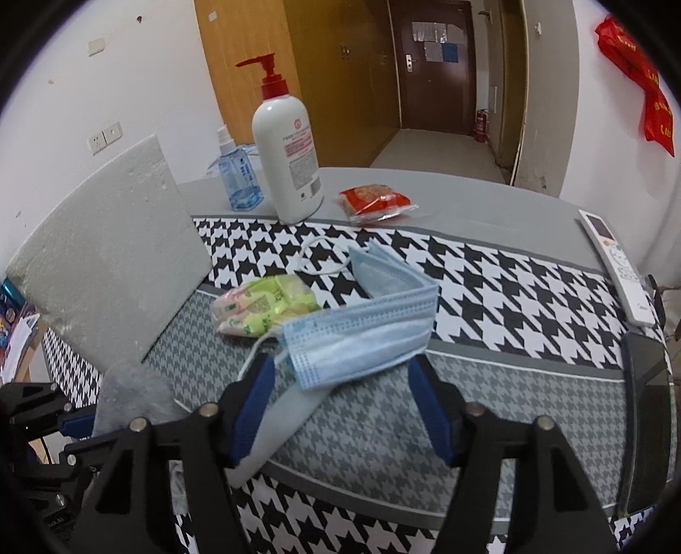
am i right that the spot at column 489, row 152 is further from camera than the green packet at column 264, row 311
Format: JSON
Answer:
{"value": true}
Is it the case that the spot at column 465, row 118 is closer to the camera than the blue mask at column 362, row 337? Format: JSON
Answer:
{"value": false}
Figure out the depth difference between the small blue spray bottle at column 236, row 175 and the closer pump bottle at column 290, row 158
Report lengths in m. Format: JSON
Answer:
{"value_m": 0.069}
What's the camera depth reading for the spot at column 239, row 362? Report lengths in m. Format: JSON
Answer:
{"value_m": 0.179}
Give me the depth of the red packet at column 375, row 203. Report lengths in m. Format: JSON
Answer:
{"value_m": 0.254}
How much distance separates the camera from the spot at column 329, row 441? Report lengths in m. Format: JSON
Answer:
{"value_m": 0.135}
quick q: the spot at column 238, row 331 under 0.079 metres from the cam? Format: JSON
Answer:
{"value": false}
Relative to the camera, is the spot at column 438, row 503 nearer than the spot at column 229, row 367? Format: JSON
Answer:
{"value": true}
